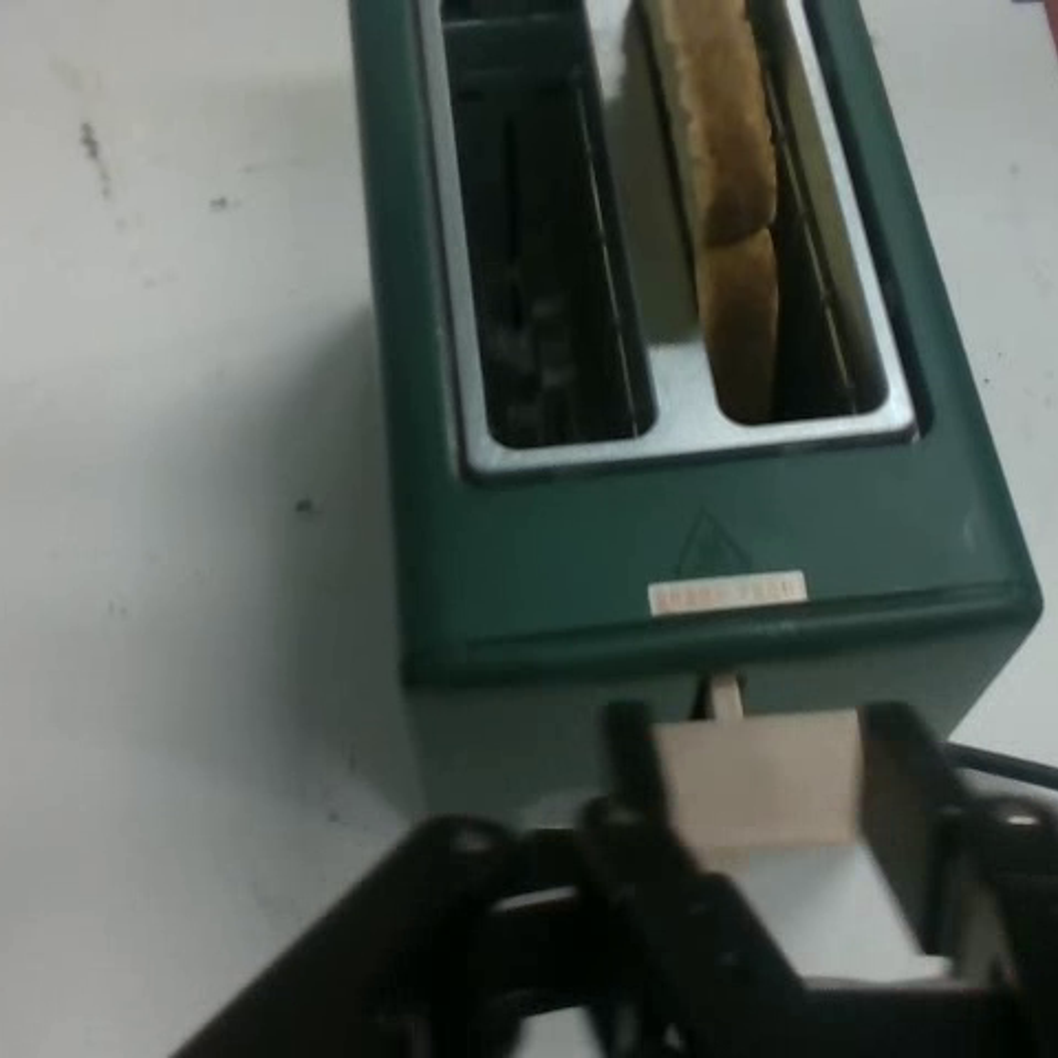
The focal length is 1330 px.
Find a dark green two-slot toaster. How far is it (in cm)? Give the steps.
Location: (715, 598)
Opposite edges: (387, 414), (967, 368)
Size in pixels = sqrt((967 - 387)^2 + (414 - 368)^2) = 582 px
Physical size ≈ 12.1 cm
Distance = focal length * physical size / size in pixels = 1330 * 12.1 / 582 = 27.7 cm
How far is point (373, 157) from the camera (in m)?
0.31
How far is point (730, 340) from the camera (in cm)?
28.3
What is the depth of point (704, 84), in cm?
25.1
